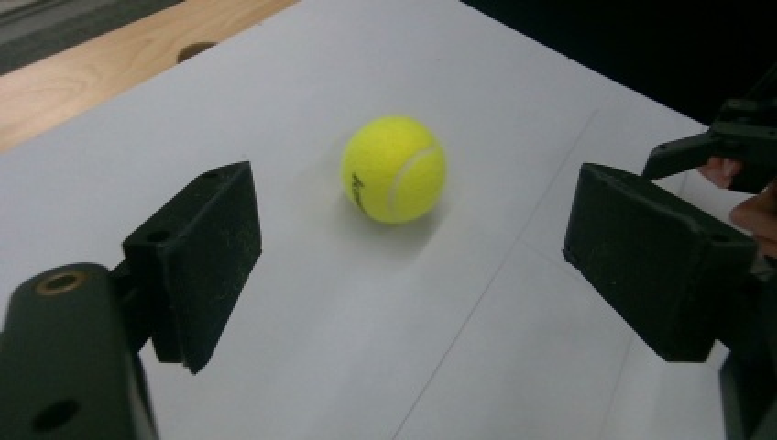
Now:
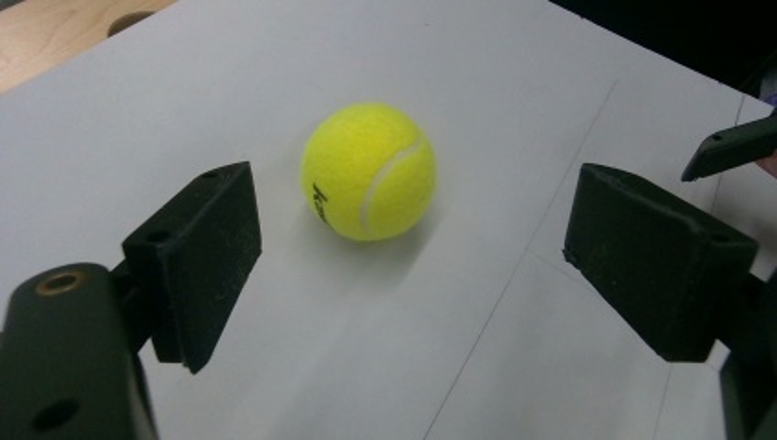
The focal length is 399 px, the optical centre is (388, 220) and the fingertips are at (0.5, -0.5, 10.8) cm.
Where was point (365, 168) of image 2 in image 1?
[394, 162]
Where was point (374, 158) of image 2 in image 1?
[401, 154]
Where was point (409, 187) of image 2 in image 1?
[427, 178]
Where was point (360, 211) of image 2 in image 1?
[389, 195]
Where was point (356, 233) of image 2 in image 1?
[383, 215]
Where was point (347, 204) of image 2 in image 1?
[379, 189]
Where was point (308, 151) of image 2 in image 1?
[349, 149]
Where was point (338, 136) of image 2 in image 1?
[373, 138]
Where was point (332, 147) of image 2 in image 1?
[369, 146]
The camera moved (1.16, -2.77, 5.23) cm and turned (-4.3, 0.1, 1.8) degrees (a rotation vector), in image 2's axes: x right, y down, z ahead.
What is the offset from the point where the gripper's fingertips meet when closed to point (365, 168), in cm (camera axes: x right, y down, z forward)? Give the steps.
In image 1: (394, 162)
Lens distortion: small
Corrected for the turn = (394, 162) rotated by (4.3, -0.1, -1.8) degrees = (391, 131)
Shift in y = 131 - 168 = -37 px
Pixels from centre = 131 - 220 = -89 px
Depth = (focal length · move down - pixels from centre · move ahead) / shift = (399 · (-2.77) - (-89) · 5.23) / (-37) = (-1105.23 - (-465.47)) / (-37) = -639.76 / (-37) = 17.3 cm
Right of the camera = (x - centre x) · depth / focal length = (365 - 388) · 17.3 / 399 = -1.0 cm
Down from the camera = (y - centre y) · depth / focal length = (168 - 220) · 17.3 / 399 = -2.3 cm
From the fingertips = (right, down, depth) - fingertips = (-1.0, -2.3, 17.3) - (0.5, -0.5, 10.8) = (-1.5, -1.8, 6.5) cm
Would the fingertips close on that exact spot? no
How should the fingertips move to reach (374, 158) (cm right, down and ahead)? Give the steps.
In image 1: (401, 154)
Lens distortion: small
Corrected for the turn = (401, 154) rotated by (4.3, -0.1, -1.8) degrees = (398, 122)
Shift in y = 122 - 158 = -36 px
Pixels from centre = 122 - 220 = -98 px
Depth = (focal length · move down - pixels from centre · move ahead) / shift = (399 · (-2.77) - (-98) · 5.23) / (-36) = (-1105.23 - (-512.54)) / (-36) = -592.69 / (-36) = 16.5 cm
Right of the camera = (x - centre x) · depth / focal length = (374 - 388) · 16.5 / 399 = -0.6 cm
Down from the camera = (y - centre y) · depth / focal length = (158 - 220) · 16.5 / 399 = -2.6 cm
From the fingertips = (right, down, depth) - fingertips = (-0.6, -2.6, 16.5) - (0.5, -0.5, 10.8) = (-1.1, -2.1, 5.7) cm
Would the fingertips close on that exact spot? no
